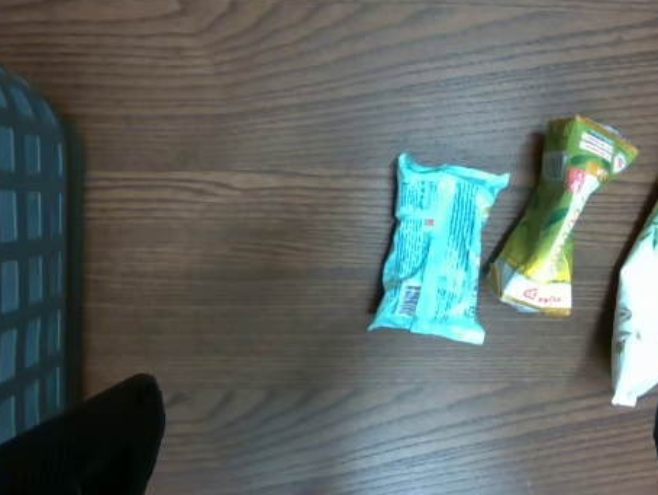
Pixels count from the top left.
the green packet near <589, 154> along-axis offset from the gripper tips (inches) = 8.5
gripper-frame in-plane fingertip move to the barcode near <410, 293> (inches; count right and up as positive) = 0.3, -4.3
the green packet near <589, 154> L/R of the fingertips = right
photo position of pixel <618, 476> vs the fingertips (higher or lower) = lower
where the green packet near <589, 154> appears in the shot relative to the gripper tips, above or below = above
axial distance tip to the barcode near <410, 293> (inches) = 8.2
